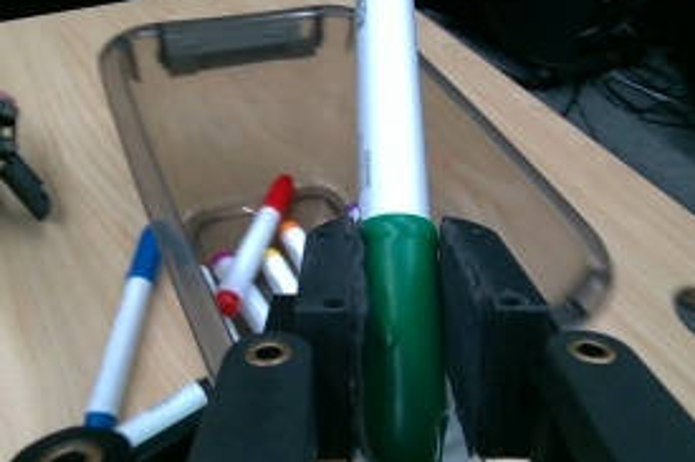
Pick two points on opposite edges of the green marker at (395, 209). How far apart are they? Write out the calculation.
Real size ~ 1.3 cm
Endpoints: (363, 210), (429, 209)
Size in the image = sqrt((429 - 363)**2 + (210 - 209)**2) = 66 px
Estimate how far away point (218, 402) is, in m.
0.061
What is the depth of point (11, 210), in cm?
35.5
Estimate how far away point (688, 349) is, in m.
0.353
